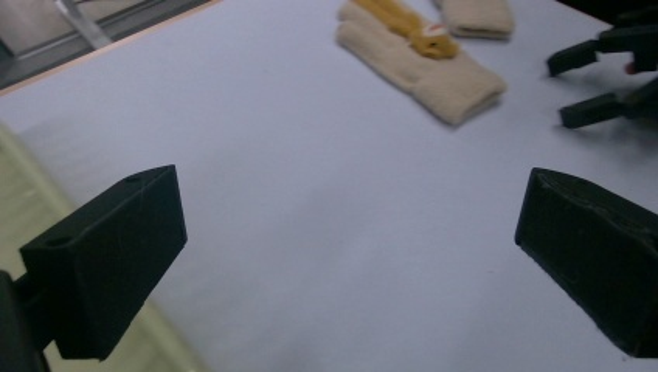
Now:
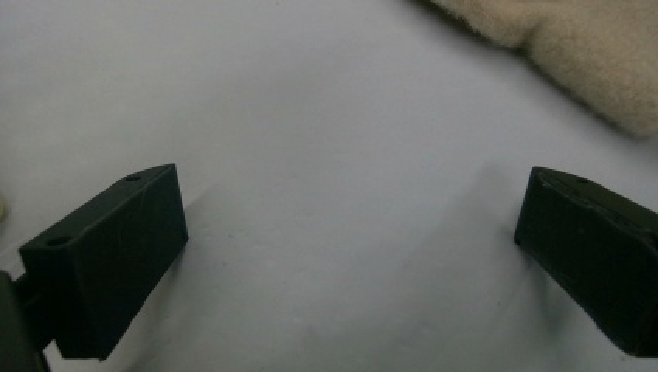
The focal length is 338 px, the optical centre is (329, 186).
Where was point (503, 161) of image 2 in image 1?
[470, 345]
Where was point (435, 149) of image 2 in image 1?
[435, 339]
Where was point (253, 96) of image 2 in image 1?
[336, 309]
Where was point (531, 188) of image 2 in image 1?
on the gripper
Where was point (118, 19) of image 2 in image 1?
[252, 257]
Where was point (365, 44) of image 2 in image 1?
[392, 269]
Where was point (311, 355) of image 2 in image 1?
out of view
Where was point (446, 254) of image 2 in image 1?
out of view
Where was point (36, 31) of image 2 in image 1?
[209, 269]
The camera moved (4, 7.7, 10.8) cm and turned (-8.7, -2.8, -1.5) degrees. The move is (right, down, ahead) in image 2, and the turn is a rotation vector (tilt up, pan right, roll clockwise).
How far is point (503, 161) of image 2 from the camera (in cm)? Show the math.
Same point in image 1: (470, 345)
Lens distortion: small
Without the rotation = (470, 345) rotated by (8.7, 2.8, 1.5) degrees = (478, 292)
Parallax in y = 292 - 161 = 131 px
Pixels from centre = 292 - 186 = 106 px
Depth = (focal length * move down - pixels from centre * move ahead) / parallax = (338 * 7.7 - 106 * 10.8) / 131 = (2602.6 - 1144.8) / 131 = 1457.8 / 131 = 11.1 cm
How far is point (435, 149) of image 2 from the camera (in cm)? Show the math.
Same point in image 1: (435, 339)
Lens distortion: small
Without the rotation = (435, 339) rotated by (8.7, 2.8, 1.5) degrees = (444, 285)
Parallax in y = 285 - 149 = 136 px
Pixels from centre = 285 - 186 = 99 px
Depth = (focal length * move down - pixels from centre * move ahead) / parallax = (338 * 7.7 - 99 * 10.8) / 136 = (2602.6 - 1069.2) / 136 = 1533.4 / 136 = 11.3 cm
